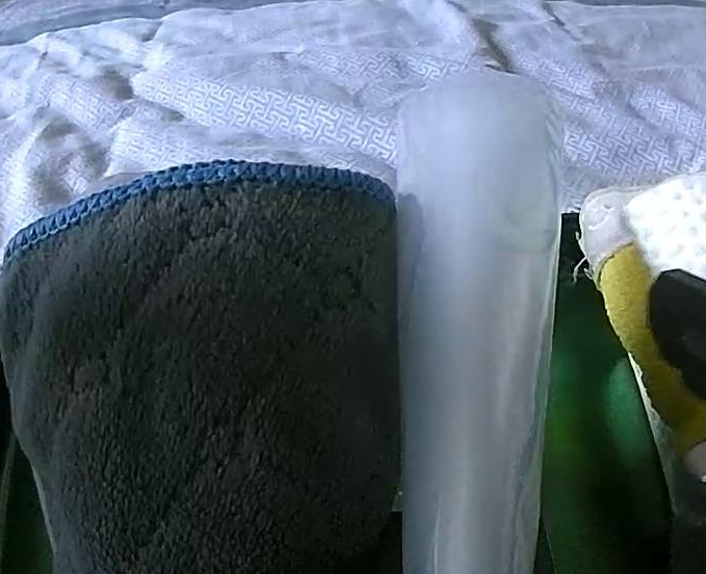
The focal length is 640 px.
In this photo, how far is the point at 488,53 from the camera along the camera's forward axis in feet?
1.304

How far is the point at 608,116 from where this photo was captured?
338mm

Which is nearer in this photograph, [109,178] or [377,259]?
[377,259]

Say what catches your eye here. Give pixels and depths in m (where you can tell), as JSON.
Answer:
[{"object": "dark green box", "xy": [586, 419], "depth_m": 0.202}, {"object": "dark grey fleecy cloth", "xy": [204, 397], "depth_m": 0.104}, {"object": "long clear plastic sleeve", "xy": [477, 346]}]

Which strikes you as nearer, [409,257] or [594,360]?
[409,257]

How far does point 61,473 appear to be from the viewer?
103 millimetres

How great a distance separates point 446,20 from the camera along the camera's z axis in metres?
0.440

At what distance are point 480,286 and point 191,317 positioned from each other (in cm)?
5.3

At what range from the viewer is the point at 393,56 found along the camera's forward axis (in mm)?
385

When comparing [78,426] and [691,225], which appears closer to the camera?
[78,426]

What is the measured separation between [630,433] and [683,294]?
105mm

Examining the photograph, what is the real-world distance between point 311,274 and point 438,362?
27 millimetres

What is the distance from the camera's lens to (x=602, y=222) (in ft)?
0.642

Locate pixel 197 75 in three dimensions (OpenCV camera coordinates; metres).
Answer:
(-0.099, -0.132, 0.380)

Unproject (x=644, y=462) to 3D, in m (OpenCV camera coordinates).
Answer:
(0.095, 0.056, 0.190)

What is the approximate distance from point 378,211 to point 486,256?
0.022 meters

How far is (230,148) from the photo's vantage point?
311 millimetres

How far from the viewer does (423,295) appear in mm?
122
